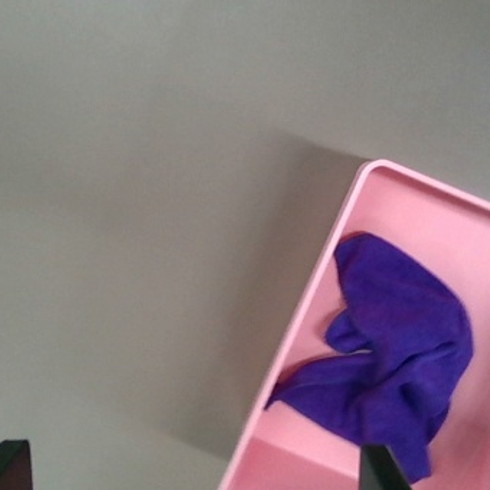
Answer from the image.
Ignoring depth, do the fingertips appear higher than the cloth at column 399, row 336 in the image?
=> No
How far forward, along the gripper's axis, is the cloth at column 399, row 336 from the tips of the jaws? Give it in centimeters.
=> 30.6 cm
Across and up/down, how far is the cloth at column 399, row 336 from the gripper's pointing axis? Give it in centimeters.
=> Right: 15.1 cm / down: 4.7 cm
